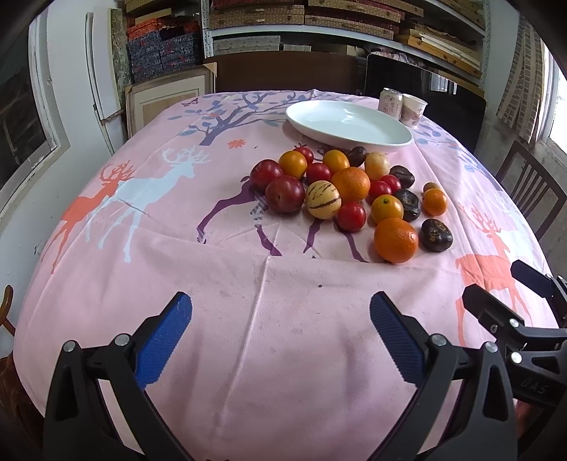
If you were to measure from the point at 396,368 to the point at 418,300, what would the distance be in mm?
66

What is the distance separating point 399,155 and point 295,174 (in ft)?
0.765

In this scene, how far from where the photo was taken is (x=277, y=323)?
0.155 m

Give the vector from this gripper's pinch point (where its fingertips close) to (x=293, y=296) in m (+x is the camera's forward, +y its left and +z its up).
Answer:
(0.039, -0.011, -0.016)

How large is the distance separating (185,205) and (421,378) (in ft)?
0.873

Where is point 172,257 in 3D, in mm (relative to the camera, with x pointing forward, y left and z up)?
(191, 103, -23)

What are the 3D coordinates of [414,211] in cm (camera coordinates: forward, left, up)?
(21.8, -15.5, 2.6)

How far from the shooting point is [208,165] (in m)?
0.301

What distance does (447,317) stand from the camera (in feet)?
0.475

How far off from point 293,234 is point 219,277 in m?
0.083

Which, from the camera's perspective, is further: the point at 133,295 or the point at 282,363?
the point at 133,295

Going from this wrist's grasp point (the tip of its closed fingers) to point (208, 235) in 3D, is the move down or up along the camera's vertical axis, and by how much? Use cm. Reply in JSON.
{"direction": "up", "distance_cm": 3.3}

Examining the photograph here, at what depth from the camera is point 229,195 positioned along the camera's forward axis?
10.09 inches

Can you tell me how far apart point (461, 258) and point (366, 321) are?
0.153 m

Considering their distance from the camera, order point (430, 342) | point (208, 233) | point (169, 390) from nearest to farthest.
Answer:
point (430, 342) → point (169, 390) → point (208, 233)

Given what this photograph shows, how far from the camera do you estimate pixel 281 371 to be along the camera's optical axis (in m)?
0.129

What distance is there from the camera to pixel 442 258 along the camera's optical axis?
0.622 ft

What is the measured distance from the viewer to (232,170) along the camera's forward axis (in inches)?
11.48

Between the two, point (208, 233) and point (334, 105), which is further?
point (334, 105)

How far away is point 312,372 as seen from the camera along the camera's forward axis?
128 millimetres

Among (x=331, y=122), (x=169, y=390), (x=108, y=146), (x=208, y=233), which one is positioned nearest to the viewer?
(x=169, y=390)

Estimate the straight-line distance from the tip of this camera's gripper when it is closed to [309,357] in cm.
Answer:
5.7

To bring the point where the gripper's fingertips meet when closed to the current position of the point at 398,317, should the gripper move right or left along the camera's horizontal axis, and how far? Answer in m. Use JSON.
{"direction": "right", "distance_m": 0.052}

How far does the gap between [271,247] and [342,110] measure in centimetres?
42.5

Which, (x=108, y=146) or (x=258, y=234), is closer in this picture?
(x=258, y=234)

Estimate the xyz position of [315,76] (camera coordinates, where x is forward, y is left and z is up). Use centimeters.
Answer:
(99.5, -20.2, 89.2)

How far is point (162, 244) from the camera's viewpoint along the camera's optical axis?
201 mm
